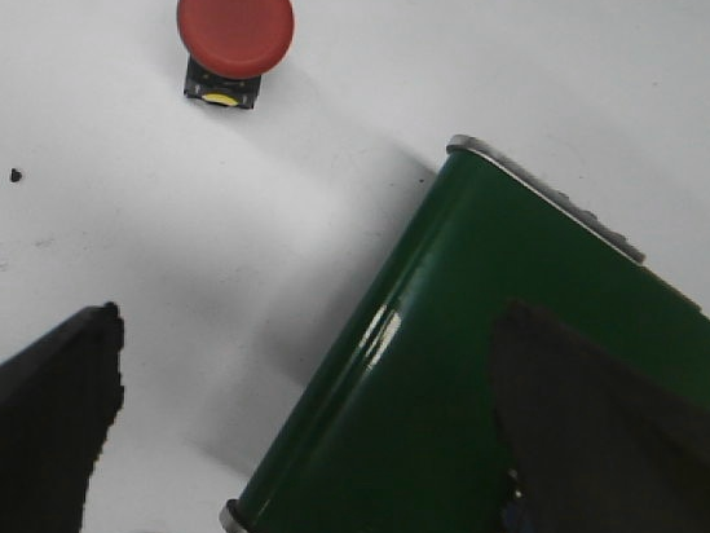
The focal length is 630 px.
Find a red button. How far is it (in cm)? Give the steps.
Location: (234, 7)
Edge pixels: (177, 20), (292, 20)
Span in the image = 292 − 177 = 115 px
Actual span ≈ 3.8 cm
Distance = focal length × actual span ÷ span in the image = 630 × 3.8 ÷ 115 = 20.8 cm
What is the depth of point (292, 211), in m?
0.29
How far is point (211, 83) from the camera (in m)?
0.24
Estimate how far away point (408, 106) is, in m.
0.30
